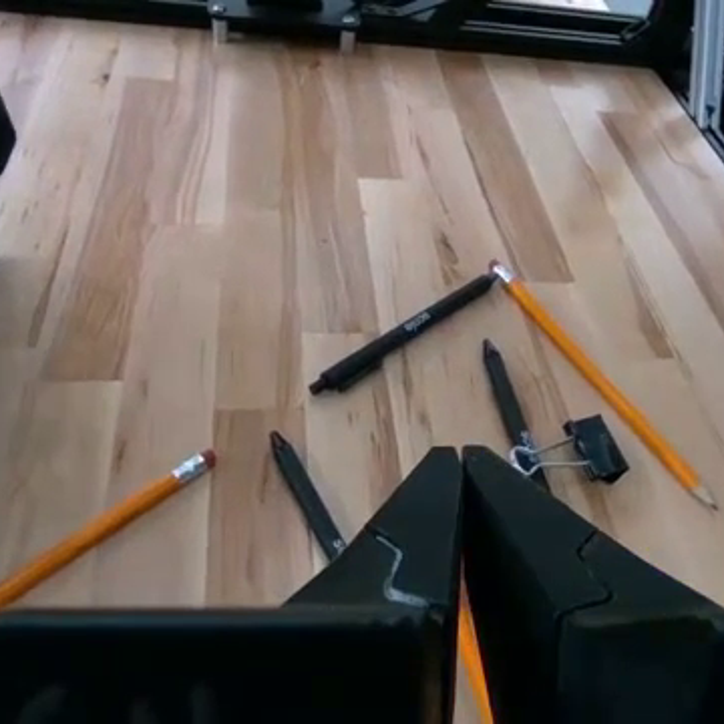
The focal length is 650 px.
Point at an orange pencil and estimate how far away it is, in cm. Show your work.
Pixel: (517, 290)
Opposite edges: (493, 262), (714, 507)
Span in the image = sqrt((714 - 493)^2 + (507 - 262)^2) = 330 px
Physical span: about 18.8 cm
Distance from the camera = focal length * physical span / span in the image = 650 * 18.8 / 330 = 37.0 cm
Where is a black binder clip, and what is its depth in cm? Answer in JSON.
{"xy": [602, 463], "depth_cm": 31.8}
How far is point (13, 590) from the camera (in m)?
0.25
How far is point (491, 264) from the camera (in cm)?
41.0
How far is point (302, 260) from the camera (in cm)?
39.2
